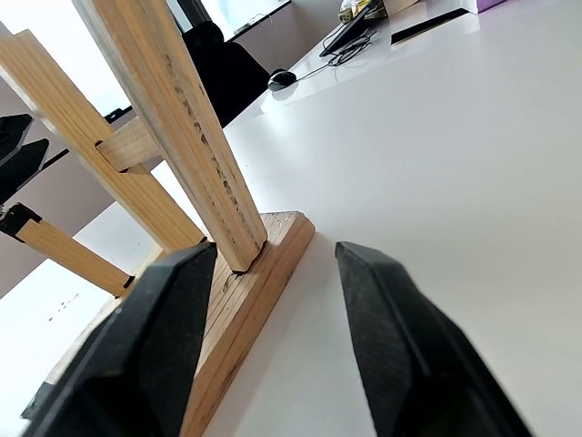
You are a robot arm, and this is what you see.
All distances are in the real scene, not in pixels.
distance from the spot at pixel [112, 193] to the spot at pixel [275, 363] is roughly 19.6cm
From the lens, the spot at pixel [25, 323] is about 44.7cm away.
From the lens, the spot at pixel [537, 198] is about 14.9cm away.
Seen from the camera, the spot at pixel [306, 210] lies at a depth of 26.3cm.
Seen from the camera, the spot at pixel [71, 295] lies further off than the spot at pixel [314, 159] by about 9.5cm.
